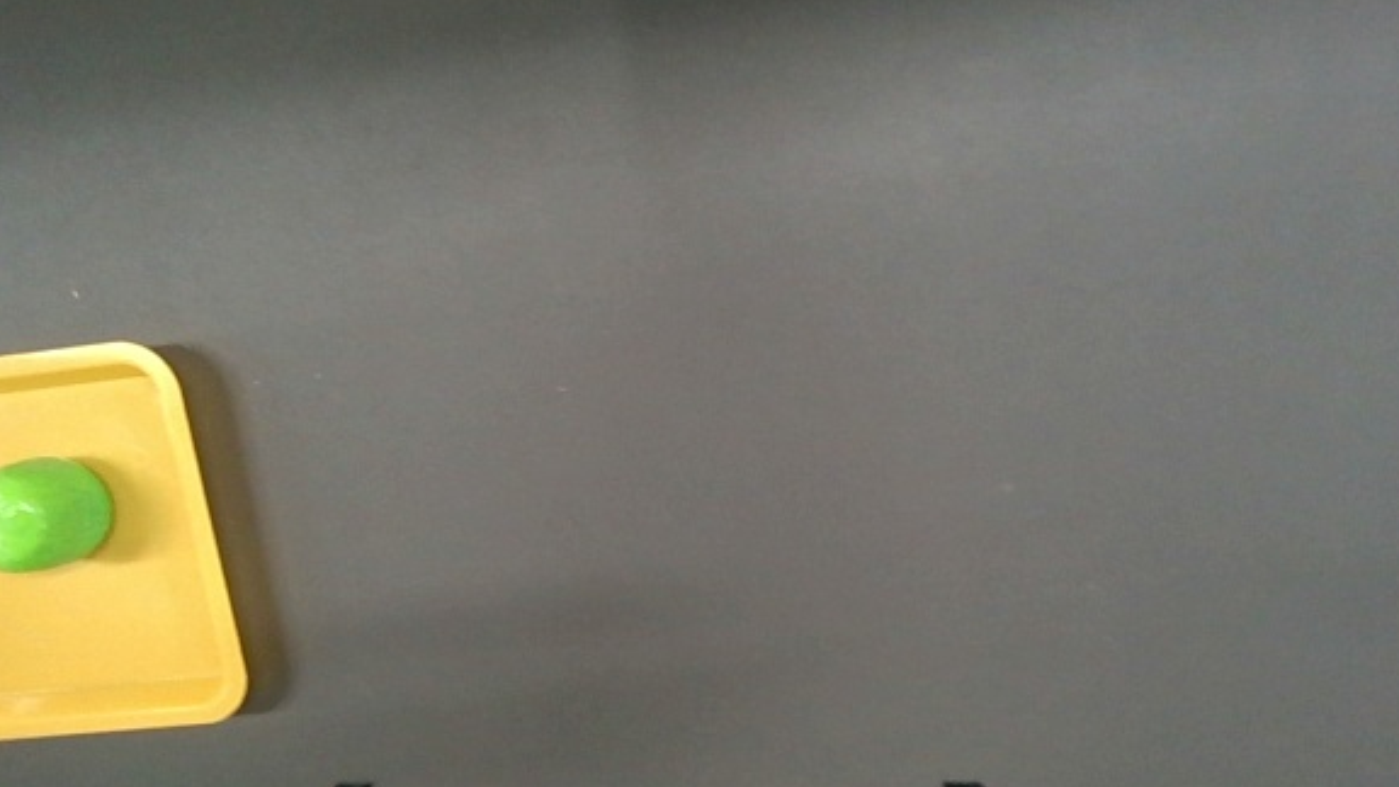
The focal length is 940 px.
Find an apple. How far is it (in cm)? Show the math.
Pixel: (35, 513)
Edge pixels: (18, 462), (48, 567)
Size in the image = sqrt((48 - 18)**2 + (567 - 462)**2) = 109 px
Physical size ~ 6.9 cm
Depth = focal length * physical size / size in the image = 940 * 6.9 / 109 = 59.5 cm
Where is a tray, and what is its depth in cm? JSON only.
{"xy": [193, 552], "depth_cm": 64.7}
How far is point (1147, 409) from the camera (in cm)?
57.8
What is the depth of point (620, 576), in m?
0.628
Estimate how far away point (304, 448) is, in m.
0.626
